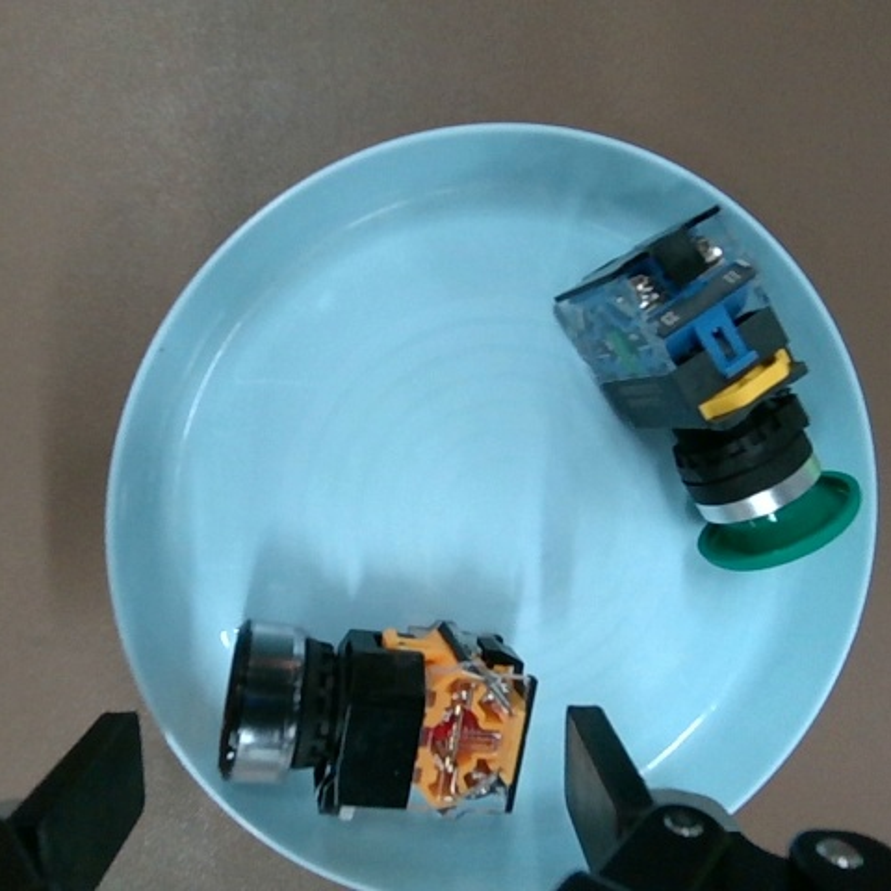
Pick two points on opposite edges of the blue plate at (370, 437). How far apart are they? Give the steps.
Physical size ~ 18.2 cm
Edge pixels: (130, 659), (844, 353)
Size in pixels = sqrt((844 - 130)**2 + (659 - 353)**2) = 777 px
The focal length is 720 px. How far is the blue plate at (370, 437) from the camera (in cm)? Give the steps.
Depth = focal length * physical size / size in pixels = 720 * 18.2 / 777 = 16.9 cm
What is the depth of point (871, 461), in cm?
17.7
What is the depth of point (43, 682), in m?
0.174
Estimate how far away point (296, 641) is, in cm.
16.5
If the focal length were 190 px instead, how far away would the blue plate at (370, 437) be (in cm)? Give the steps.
Depth = focal length * physical size / size in pixels = 190 * 18.2 / 777 = 4.5 cm
